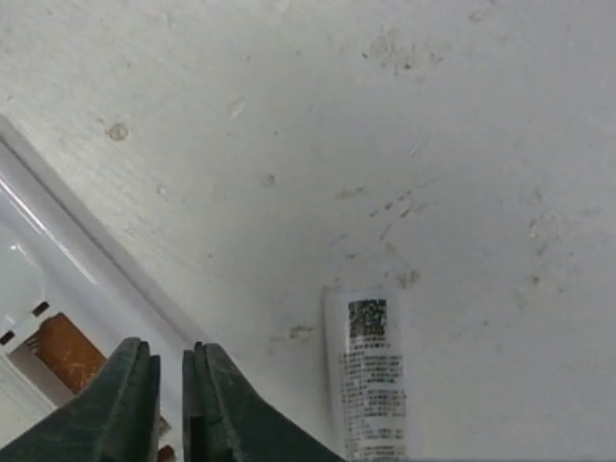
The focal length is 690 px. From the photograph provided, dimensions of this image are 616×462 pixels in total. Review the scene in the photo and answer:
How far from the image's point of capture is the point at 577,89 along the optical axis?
0.191m

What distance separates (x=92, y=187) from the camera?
0.187m

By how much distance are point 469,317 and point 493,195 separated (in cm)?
3.6

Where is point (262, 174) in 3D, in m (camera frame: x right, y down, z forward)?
(-0.013, -0.015, 0.190)

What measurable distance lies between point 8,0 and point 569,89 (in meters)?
0.146

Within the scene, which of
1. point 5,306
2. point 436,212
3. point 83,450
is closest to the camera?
point 83,450

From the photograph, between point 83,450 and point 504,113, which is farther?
point 504,113

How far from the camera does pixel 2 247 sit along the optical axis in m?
0.168

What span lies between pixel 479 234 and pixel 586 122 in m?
0.039

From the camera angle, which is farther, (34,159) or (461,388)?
(461,388)

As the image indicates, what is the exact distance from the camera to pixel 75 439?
8.3cm

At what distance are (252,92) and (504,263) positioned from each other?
0.084m

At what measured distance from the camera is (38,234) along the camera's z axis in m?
0.170

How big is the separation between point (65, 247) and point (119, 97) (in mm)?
43

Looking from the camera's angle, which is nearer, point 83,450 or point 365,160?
point 83,450

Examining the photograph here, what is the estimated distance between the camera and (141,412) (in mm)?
109

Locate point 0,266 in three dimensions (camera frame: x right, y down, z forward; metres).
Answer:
(-0.080, 0.009, 0.169)

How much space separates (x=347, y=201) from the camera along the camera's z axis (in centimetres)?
19.4

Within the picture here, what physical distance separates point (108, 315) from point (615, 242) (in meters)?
0.139

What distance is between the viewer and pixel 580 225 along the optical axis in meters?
0.201

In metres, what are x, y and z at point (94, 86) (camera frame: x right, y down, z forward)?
(-0.057, -0.039, 0.180)

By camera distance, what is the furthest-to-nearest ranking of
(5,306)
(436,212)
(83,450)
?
(436,212) > (5,306) > (83,450)

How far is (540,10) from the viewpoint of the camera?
185mm
